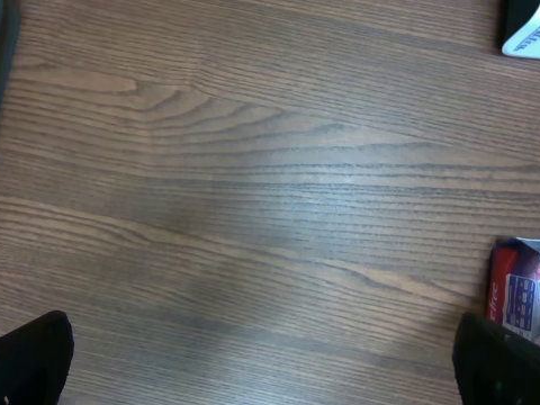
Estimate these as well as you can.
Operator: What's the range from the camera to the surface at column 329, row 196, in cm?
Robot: 32.4 centimetres
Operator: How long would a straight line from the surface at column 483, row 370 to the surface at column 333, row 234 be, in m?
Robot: 0.244 metres
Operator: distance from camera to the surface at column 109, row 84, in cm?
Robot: 31.7 centimetres
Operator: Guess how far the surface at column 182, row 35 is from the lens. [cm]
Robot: 32.1 centimetres
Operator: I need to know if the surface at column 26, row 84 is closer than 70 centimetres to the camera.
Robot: yes
